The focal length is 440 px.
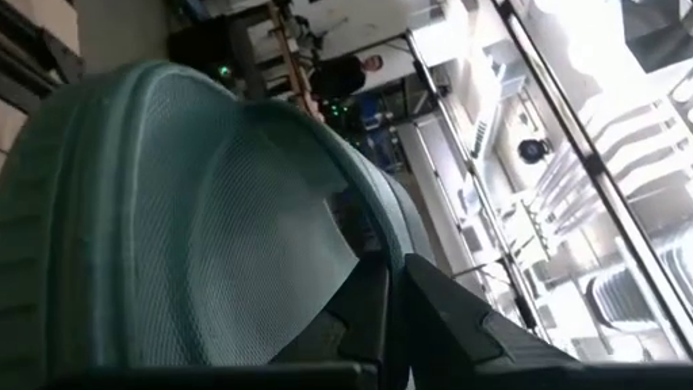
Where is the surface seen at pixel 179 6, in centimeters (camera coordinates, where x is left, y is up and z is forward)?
(129.5, 146.6, 345.1)

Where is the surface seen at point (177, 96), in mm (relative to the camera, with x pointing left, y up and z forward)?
(44, 26, 116)

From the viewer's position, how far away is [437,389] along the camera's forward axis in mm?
72

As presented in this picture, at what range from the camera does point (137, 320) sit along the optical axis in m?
0.08

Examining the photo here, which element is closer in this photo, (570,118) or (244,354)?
(244,354)

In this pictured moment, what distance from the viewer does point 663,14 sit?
2.26 meters

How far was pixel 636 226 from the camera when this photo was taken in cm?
235.7

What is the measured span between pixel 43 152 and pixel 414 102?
501.7 centimetres

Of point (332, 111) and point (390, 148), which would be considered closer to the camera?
point (332, 111)

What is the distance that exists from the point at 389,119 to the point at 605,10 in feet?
9.11

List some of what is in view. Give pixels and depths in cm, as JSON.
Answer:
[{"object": "held slide", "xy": [163, 237], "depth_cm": 10.8}]

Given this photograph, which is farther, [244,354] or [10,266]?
[244,354]

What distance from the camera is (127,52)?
2618 mm

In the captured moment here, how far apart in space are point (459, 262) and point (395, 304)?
4962 mm

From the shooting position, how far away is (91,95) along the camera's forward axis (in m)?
0.10

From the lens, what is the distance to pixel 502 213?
15.854 ft

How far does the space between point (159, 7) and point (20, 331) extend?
3831 millimetres

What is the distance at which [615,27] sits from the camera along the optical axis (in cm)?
228.9
